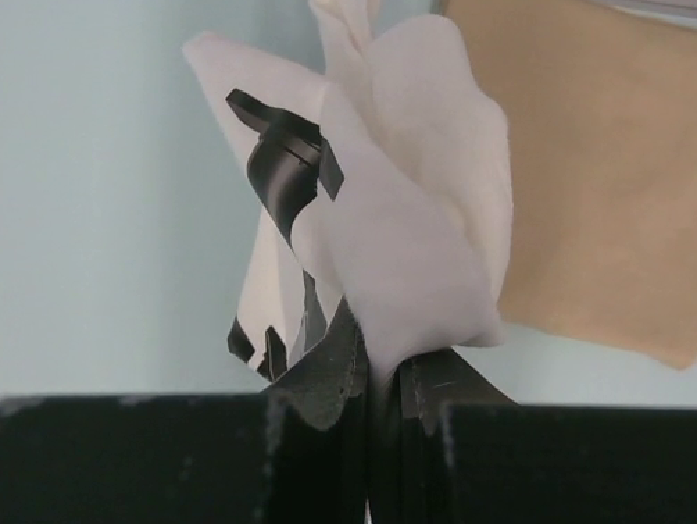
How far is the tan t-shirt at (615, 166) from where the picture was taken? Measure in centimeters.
around 37.6cm
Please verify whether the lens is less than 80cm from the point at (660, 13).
yes
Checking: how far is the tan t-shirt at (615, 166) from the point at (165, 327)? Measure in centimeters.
around 34.2cm
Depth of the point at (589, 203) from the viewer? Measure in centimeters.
around 37.6cm
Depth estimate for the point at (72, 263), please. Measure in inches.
around 14.8in
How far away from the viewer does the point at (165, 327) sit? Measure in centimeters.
around 38.2cm
